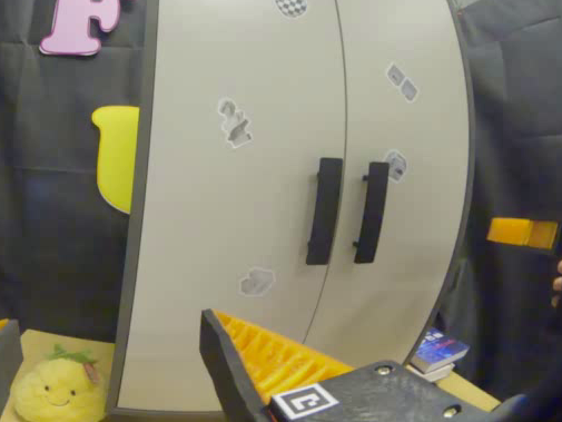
straight-line distance the surface at (x=351, y=106) to the surface at (x=315, y=107) (cm)	5.6
the surface at (x=91, y=386) depth from viewpoint (cm)	51.1
farther item, the surface at (x=59, y=21) vs the surface at (x=315, y=107)	surface at (x=59, y=21)
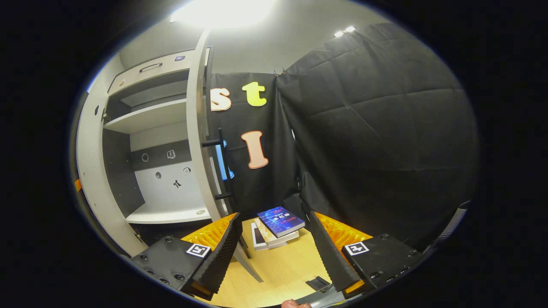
straight-line distance the surface at (x=284, y=195) to the surface at (x=165, y=161) (cm)	93.5
the surface at (x=364, y=237) depth from viewpoint (cm)	7.4
farther item, the surface at (x=236, y=81) vs the surface at (x=165, y=161)	surface at (x=236, y=81)
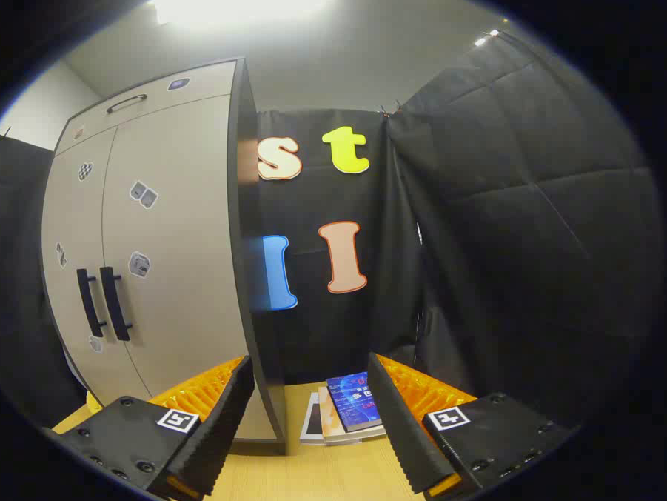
straight-line distance the surface at (x=235, y=310) to the surface at (x=409, y=164) (cm)	92.2
the surface at (x=281, y=298) depth from viewpoint (cm)	82.8
farther item, the surface at (x=235, y=310) vs the surface at (x=202, y=407)	surface at (x=235, y=310)
